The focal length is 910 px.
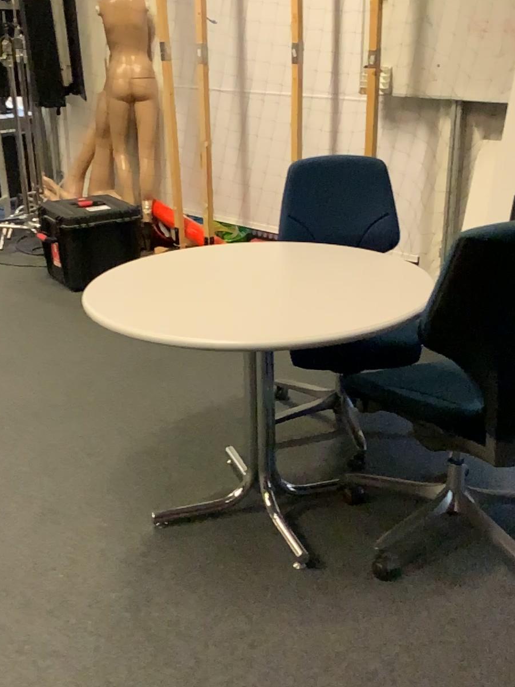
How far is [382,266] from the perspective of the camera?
8.92ft

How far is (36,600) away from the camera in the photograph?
7.82ft

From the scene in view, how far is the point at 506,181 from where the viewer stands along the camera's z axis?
3.96 metres

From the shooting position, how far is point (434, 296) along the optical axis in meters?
2.34

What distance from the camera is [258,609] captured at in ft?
7.75

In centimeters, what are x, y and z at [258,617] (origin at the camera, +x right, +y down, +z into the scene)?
(0, 70, 233)

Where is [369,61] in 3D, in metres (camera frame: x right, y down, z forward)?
(0.52, -1.31, 4.23)

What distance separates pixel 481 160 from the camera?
4097 mm

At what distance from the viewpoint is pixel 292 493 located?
2.95 metres

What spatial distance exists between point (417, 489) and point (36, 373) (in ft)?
5.71

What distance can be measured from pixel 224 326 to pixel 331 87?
2712 millimetres

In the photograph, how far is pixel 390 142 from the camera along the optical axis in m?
4.49

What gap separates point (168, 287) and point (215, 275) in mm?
195

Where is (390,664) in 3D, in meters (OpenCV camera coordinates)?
(0.31, 0.75, 2.16)

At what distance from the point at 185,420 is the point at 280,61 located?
7.62 feet

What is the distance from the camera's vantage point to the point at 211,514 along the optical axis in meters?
2.77
